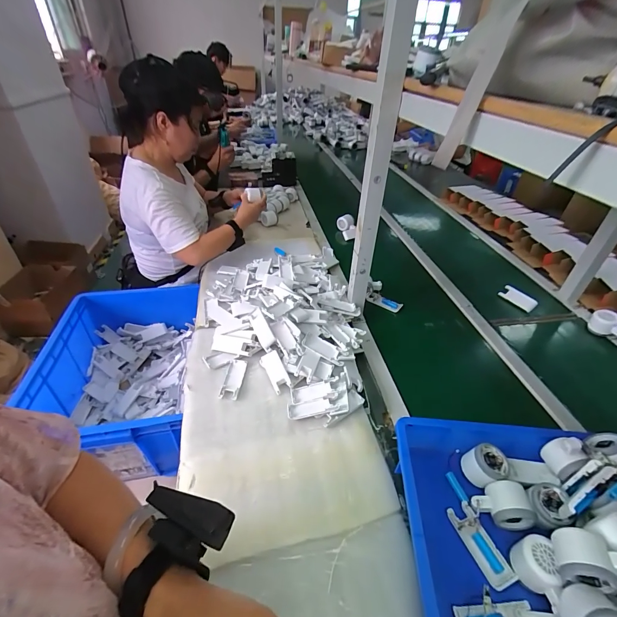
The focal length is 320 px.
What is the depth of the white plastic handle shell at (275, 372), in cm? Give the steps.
Endpoints: (270, 351), (290, 388)
Actual span ≈ 9.5 cm
Span in pixels = √((290 - 270)² + (388 - 351)²) = 42 px
Distance = focal length × actual span / span in pixels = 320 × 9.5 / 42 = 72.4 cm
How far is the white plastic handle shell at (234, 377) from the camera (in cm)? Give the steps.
Endpoints: (244, 360), (231, 399)
Actual span ≈ 9.0 cm
Span in pixels = √((244 - 231)² + (399 - 360)²) = 41 px
Distance = focal length × actual span / span in pixels = 320 × 9.0 / 41 = 70.2 cm
